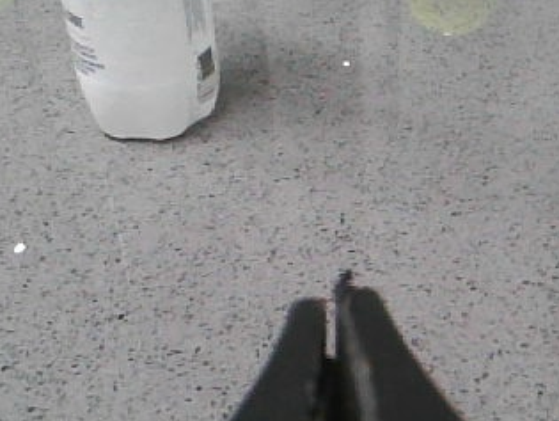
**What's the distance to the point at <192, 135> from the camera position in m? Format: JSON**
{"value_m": 0.458}

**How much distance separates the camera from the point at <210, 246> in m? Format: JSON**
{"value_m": 0.392}

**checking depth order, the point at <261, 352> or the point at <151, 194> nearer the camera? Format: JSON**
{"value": "point at <261, 352>"}

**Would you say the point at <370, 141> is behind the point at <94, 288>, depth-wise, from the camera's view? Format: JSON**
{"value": true}

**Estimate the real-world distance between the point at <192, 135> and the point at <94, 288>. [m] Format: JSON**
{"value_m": 0.112}

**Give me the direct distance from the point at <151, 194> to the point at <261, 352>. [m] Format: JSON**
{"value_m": 0.112}

